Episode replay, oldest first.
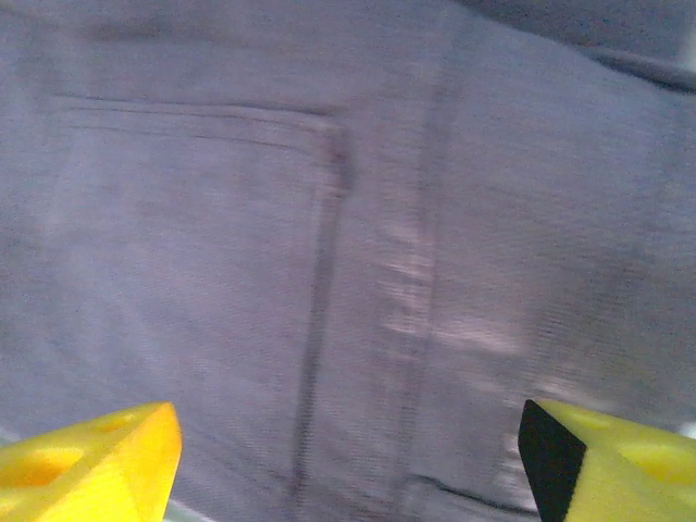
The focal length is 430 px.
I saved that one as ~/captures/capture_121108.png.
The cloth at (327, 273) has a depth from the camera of 6 inches.
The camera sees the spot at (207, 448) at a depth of 7 inches.
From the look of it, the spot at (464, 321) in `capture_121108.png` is 5 inches from the camera.
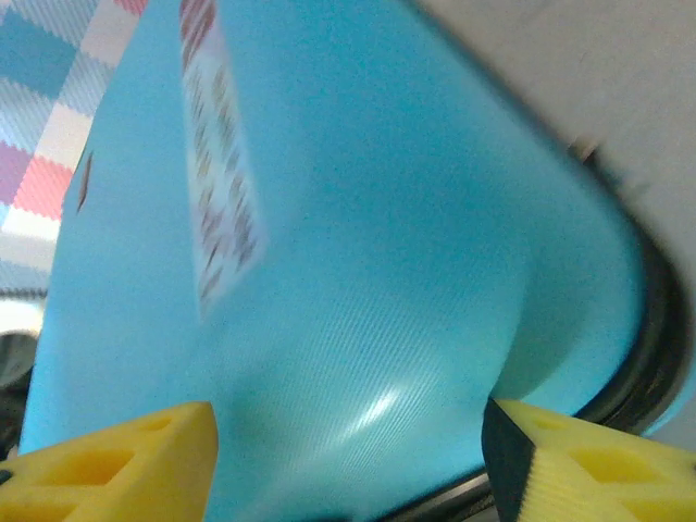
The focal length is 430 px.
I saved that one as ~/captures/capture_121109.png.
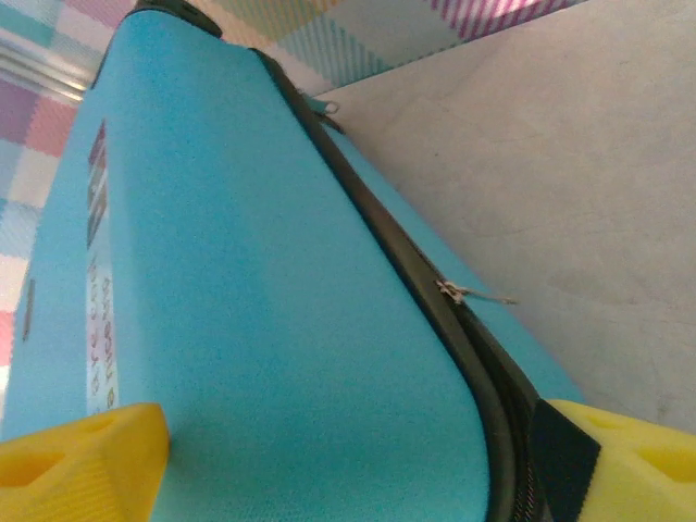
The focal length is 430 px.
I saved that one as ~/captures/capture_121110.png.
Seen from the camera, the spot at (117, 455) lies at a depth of 3 inches.
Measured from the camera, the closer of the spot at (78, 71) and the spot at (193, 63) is the spot at (193, 63).
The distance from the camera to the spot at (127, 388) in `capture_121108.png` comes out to 8 inches.
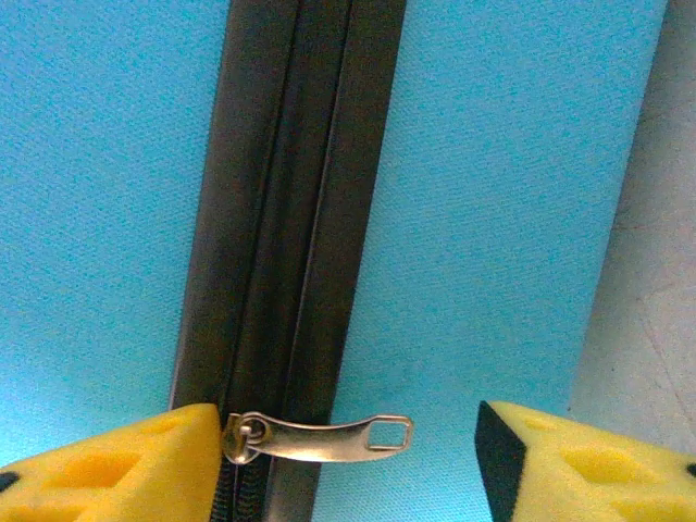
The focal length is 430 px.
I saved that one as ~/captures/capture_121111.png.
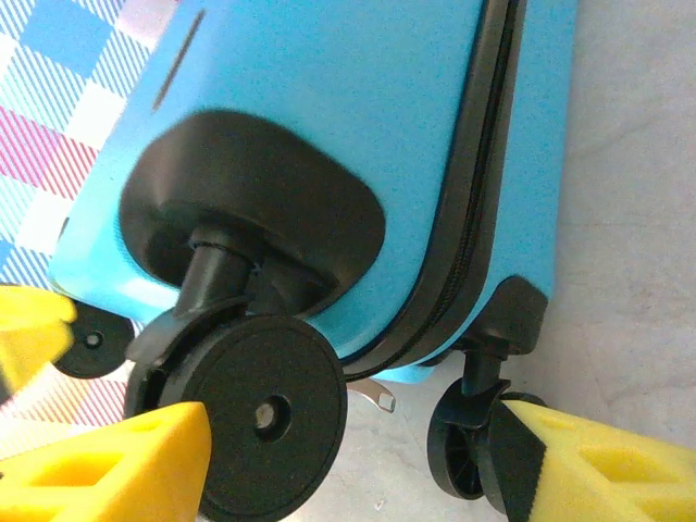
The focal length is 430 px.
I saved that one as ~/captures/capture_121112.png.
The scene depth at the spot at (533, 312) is 8 inches.
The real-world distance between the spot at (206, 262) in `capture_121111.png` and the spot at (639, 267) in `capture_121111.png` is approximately 5 inches.
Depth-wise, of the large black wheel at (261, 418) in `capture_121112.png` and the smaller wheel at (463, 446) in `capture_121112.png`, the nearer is the large black wheel.
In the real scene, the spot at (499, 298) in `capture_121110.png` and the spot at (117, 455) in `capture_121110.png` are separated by 9 inches, point to point.
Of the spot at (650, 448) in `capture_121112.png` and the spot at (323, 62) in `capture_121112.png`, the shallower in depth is the spot at (650, 448) in `capture_121112.png`.
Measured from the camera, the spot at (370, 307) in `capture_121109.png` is 4 inches away.
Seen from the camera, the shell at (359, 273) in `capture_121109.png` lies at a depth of 4 inches.
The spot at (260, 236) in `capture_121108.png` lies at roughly 6 inches from the camera.
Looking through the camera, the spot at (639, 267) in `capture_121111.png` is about 5 inches away.
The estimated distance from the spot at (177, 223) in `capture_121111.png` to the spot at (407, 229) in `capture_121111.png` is 2 inches.
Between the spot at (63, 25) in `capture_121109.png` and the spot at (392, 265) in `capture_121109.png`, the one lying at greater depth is the spot at (63, 25) in `capture_121109.png`.
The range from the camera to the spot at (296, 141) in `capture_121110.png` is 8 inches.
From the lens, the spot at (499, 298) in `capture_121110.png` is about 10 inches away.
